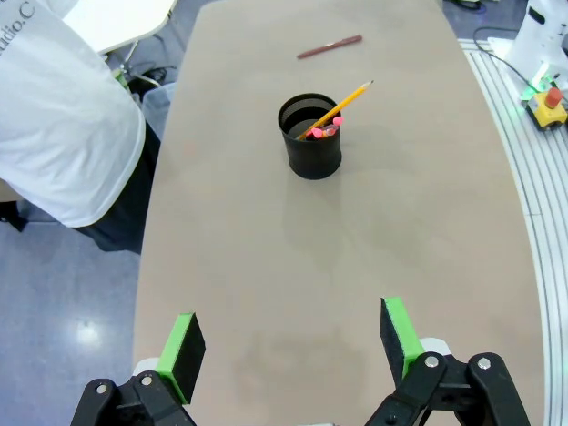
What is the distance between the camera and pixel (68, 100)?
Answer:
46.1 centimeters.
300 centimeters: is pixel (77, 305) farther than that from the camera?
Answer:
No.
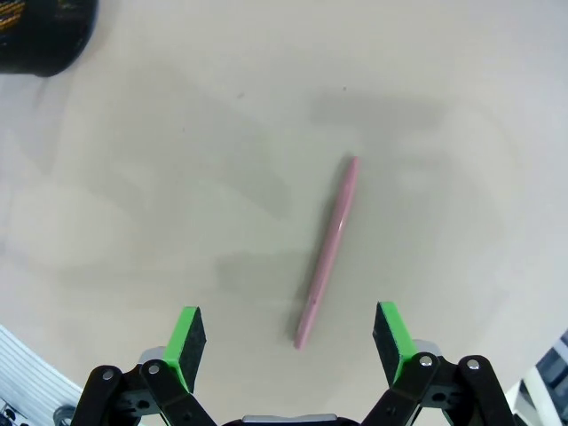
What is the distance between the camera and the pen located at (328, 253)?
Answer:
20.3 centimeters.
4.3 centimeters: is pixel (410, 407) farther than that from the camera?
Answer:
Yes.
